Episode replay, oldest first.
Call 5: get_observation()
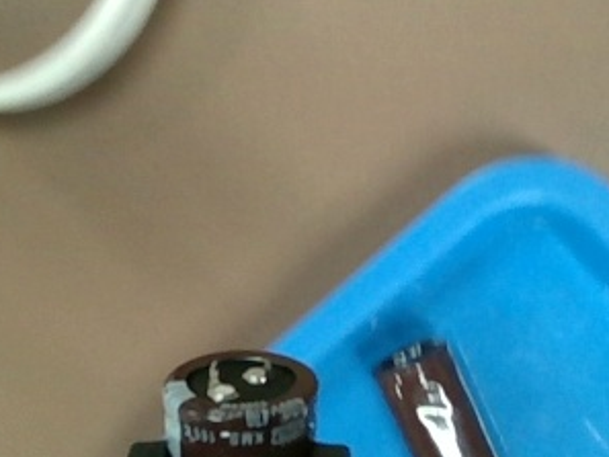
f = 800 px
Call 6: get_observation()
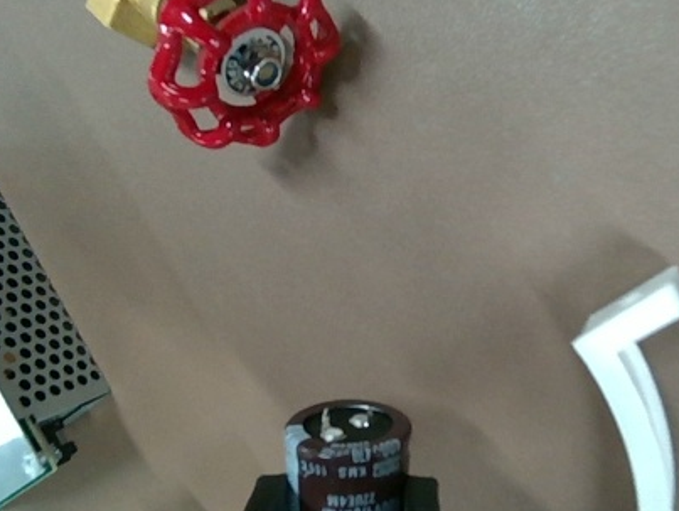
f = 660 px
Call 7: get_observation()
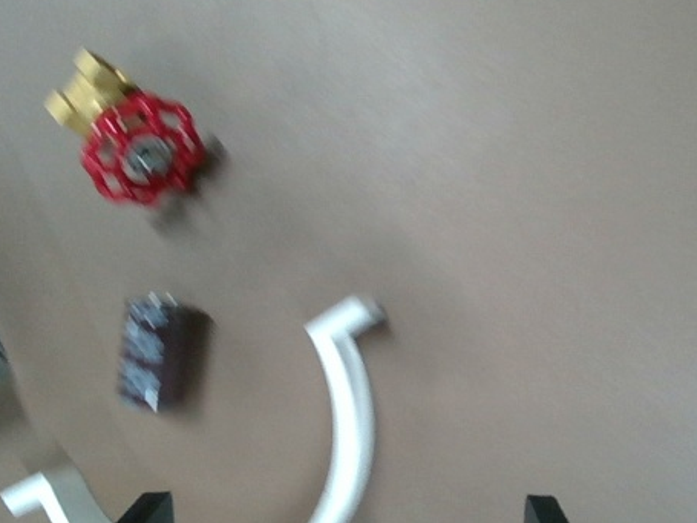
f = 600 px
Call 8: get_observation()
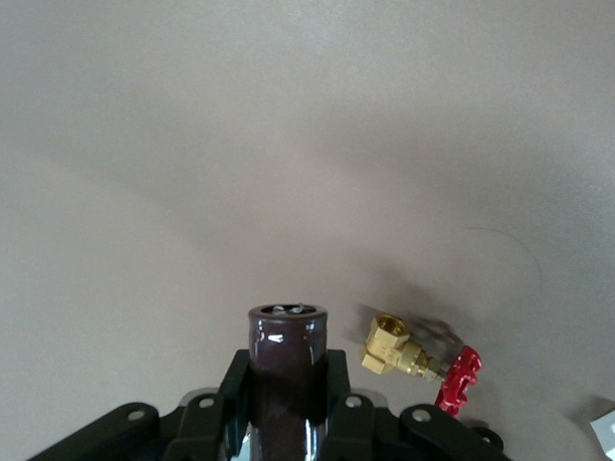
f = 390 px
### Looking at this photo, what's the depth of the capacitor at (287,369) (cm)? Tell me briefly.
Around 13.0 centimeters.

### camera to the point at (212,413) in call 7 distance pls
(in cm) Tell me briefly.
Roughly 28.0 centimeters.

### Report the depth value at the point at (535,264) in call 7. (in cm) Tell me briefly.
About 24.3 centimeters from the camera.

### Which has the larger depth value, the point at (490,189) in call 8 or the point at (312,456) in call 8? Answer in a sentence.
I'd go with the point at (490,189) in call 8.

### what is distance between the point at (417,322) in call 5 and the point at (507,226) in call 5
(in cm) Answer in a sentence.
My estimate is 5.1 centimeters.

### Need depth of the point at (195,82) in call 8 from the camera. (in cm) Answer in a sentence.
The point at (195,82) in call 8 sits about 25.4 centimeters away.

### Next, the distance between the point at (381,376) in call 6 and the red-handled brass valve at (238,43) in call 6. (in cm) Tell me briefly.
roughly 10.1 centimeters

